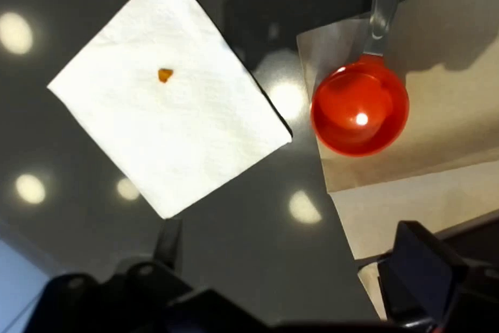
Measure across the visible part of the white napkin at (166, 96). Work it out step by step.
Physical size: about 16.0 cm
Edges: (105, 25), (236, 176)
Size in pixels = sqrt((236 - 105)^2 + (176 - 25)^2) = 200 px
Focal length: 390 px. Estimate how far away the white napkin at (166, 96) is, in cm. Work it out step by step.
Distance = focal length * physical size / size in pixels = 390 * 16.0 / 200 = 31.2 cm
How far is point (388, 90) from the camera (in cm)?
26.4
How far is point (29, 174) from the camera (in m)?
0.398
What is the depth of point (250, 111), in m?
0.316
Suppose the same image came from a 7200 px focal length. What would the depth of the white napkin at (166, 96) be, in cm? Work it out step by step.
Distance = focal length * physical size / size in pixels = 7200 * 16.0 / 200 = 576.0 cm
